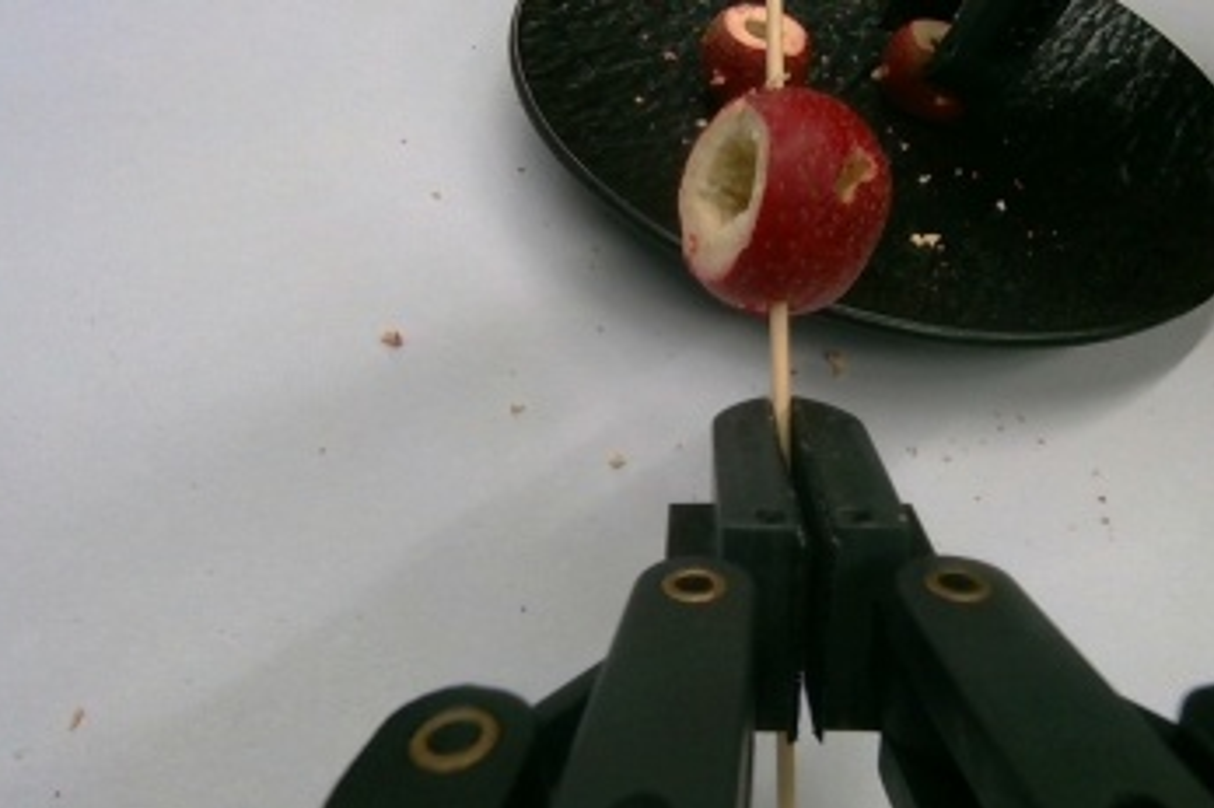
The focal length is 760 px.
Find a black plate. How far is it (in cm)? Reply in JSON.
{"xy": [1096, 225], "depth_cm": 19.8}
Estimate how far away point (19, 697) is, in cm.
11.5
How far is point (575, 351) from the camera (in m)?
0.167
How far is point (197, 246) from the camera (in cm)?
17.0
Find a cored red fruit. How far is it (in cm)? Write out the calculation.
Pixel: (785, 201)
Edges: (785, 85), (785, 313)
Span in pixels = 313 - 85 = 228 px
Actual span ≈ 2.8 cm
Distance from the camera = focal length × actual span / span in pixels = 760 × 2.8 / 228 = 9.3 cm
